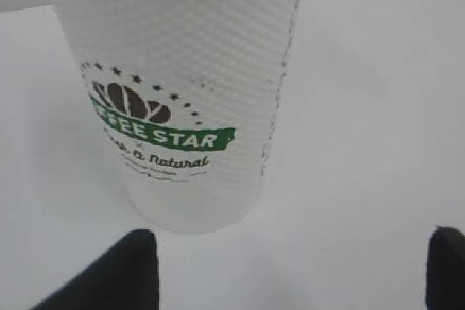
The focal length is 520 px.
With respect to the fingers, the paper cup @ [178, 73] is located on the left.
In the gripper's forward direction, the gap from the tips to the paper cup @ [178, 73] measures 0.04 m.
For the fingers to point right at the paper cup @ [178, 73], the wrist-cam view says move up.
